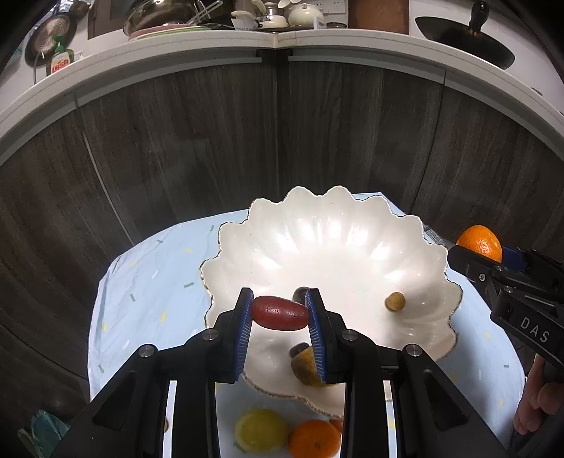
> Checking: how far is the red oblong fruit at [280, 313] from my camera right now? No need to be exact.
The red oblong fruit at [280, 313] is at a depth of 11 centimetres.
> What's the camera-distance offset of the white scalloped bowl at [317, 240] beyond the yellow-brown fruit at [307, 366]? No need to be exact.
The distance from the camera to the white scalloped bowl at [317, 240] exceeds that to the yellow-brown fruit at [307, 366] by 15 centimetres.
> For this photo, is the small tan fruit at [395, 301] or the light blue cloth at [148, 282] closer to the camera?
Between the light blue cloth at [148, 282] and the small tan fruit at [395, 301], the nearer to the camera turns out to be the small tan fruit.
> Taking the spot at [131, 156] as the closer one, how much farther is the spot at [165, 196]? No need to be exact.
The depth offset of the spot at [165, 196] relative to the spot at [131, 156] is 9 centimetres.
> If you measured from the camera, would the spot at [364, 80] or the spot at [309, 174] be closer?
When the spot at [364, 80] and the spot at [309, 174] are compared by distance to the camera, the closer is the spot at [364, 80].
